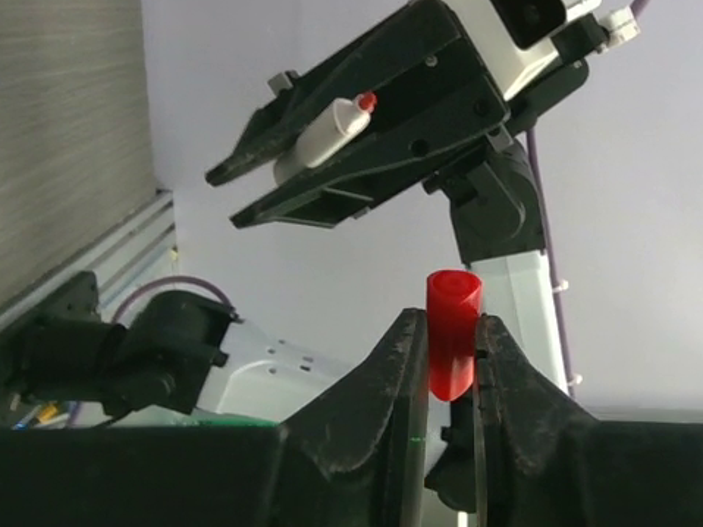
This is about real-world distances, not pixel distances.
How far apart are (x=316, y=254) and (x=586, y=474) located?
0.773 m

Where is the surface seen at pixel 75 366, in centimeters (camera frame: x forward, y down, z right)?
(51.1, 7.6, -20.1)

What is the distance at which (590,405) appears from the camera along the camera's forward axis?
33.58 inches

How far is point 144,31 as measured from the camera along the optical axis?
714 millimetres

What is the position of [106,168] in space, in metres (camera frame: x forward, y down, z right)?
(0.646, -0.092, -0.230)

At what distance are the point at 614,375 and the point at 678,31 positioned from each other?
0.452 metres

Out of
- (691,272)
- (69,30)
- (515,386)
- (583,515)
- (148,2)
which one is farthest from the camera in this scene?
(691,272)

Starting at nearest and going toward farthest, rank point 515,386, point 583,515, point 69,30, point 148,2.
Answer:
point 583,515 < point 515,386 < point 69,30 < point 148,2

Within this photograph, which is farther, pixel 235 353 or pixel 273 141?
pixel 235 353

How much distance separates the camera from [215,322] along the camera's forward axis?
1.703 feet

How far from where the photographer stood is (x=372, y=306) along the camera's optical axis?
2.702 feet

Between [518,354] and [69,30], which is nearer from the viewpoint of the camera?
[518,354]

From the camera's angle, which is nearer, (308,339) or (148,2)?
(148,2)

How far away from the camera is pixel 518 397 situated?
8.6 centimetres

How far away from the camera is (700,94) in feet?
2.232

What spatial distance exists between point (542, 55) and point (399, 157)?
0.084m

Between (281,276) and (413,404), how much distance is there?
73.3cm

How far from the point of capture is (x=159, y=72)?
0.731m

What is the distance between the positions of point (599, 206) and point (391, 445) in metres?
0.745

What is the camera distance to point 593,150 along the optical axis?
71.9cm

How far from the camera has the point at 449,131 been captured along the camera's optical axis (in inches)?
10.55

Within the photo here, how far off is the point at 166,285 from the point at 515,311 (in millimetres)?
509

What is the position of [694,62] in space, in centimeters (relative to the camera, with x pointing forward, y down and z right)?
(66.8, -23.2, 39.4)
